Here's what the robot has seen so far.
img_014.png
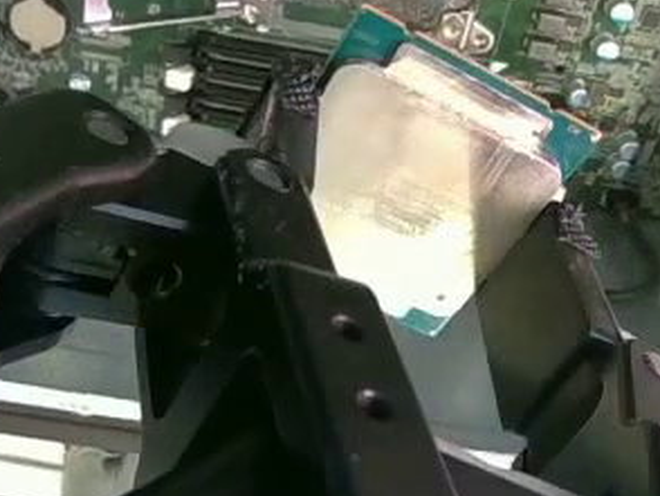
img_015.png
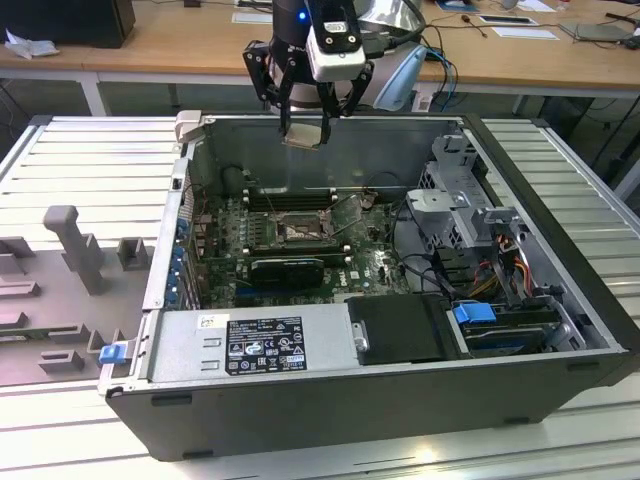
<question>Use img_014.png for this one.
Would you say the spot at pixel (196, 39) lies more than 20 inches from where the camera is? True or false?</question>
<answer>false</answer>
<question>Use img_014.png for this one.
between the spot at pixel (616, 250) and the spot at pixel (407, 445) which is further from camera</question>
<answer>It's the spot at pixel (616, 250).</answer>
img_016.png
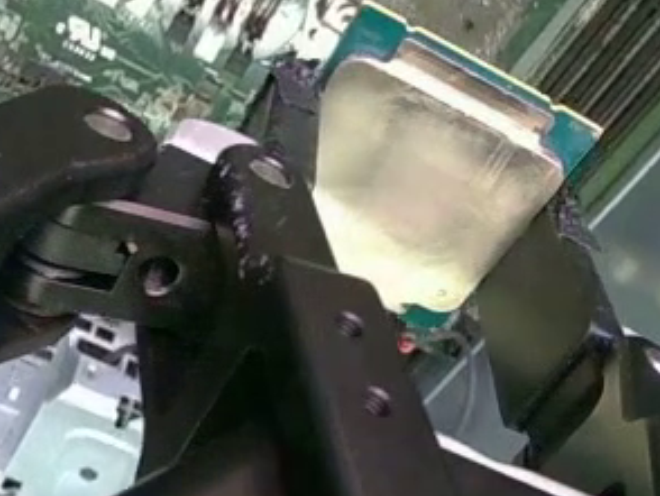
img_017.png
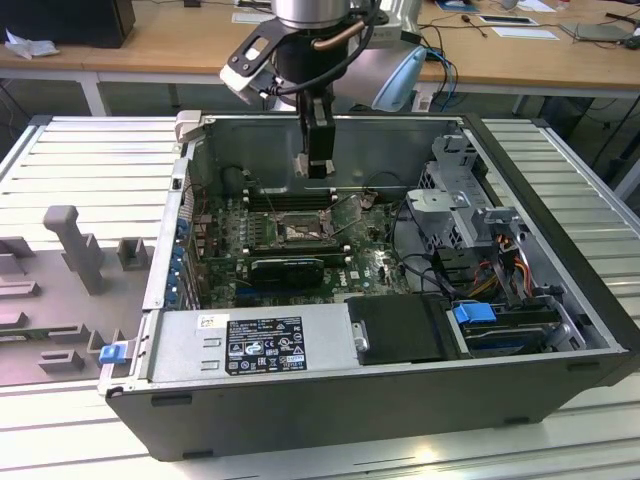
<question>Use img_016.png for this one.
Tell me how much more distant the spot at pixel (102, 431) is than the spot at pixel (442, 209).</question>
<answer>Estimated 5.4 inches.</answer>
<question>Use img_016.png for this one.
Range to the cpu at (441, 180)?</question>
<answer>Somewhere near 5.7 inches.</answer>
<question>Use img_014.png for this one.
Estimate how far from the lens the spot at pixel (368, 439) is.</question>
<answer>2.9 inches, roughly.</answer>
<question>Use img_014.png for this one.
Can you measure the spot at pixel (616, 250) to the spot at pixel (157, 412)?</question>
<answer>It's about 10.7 inches.</answer>
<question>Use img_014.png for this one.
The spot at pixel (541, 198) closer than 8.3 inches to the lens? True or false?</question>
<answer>true</answer>
